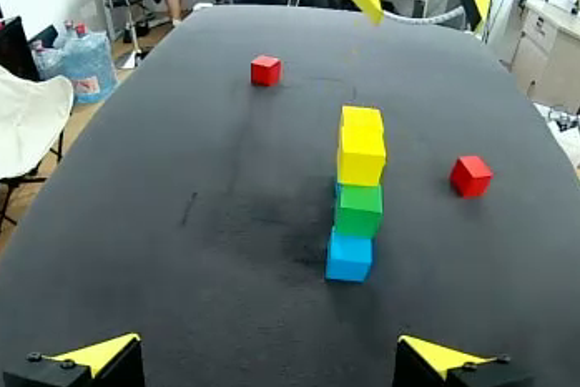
[request] If the picture were rotated 90 degrees to the left, would the blue cube near (348, 251) sit above or below the red cube near (471, 176)?
[reply] below
[request] Numbering them 1 and 2 from the right in this photo, which gets number 1, the yellow cube near (363, 155) or the red cube near (471, 176)?
[reply] the red cube
